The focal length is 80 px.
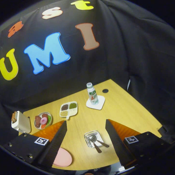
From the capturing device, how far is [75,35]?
0.572 metres

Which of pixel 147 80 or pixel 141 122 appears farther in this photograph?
pixel 147 80

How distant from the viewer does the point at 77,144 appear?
34.1 centimetres

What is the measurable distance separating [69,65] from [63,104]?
0.418 m

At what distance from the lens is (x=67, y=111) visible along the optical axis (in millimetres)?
610

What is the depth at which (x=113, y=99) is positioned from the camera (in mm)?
623

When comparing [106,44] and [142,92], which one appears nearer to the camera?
[142,92]

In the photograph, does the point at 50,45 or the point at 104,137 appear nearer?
the point at 104,137

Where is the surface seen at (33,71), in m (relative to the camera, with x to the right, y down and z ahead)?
(-0.496, -0.180, 0.599)

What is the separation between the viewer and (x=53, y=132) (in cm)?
9.2

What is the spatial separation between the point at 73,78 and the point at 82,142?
625mm

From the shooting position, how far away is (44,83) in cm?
68.6

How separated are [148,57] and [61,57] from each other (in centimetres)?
73.5

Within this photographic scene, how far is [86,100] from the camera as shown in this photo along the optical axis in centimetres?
69.6

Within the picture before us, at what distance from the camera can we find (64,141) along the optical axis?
14.70 inches

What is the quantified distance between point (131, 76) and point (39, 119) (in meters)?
1.006

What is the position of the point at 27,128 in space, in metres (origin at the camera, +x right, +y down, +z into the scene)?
(-0.510, 0.389, 0.446)
